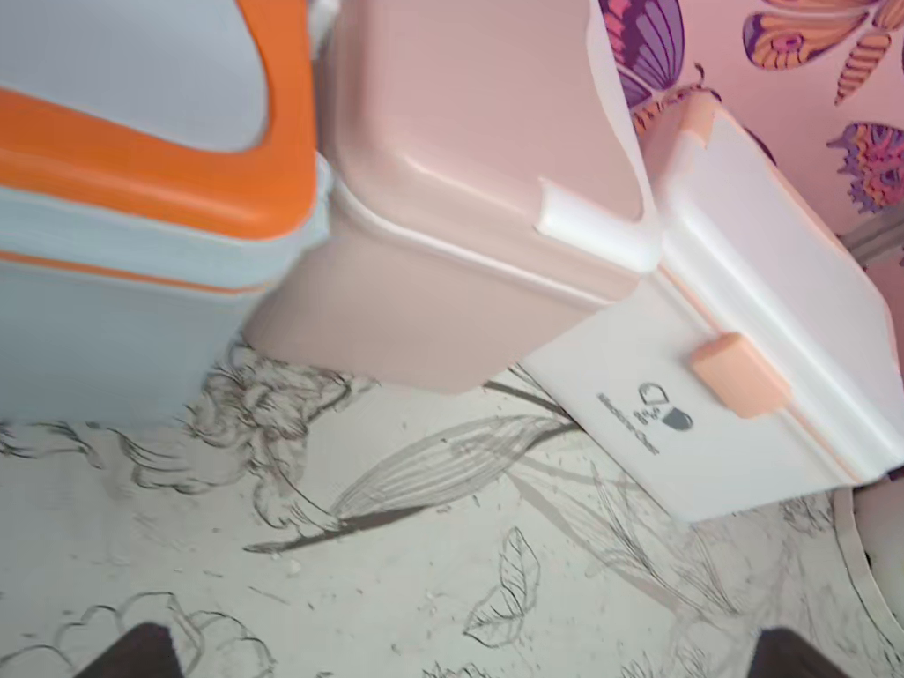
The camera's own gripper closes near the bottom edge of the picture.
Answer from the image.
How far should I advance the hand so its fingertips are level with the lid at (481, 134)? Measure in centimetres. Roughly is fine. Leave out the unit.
16
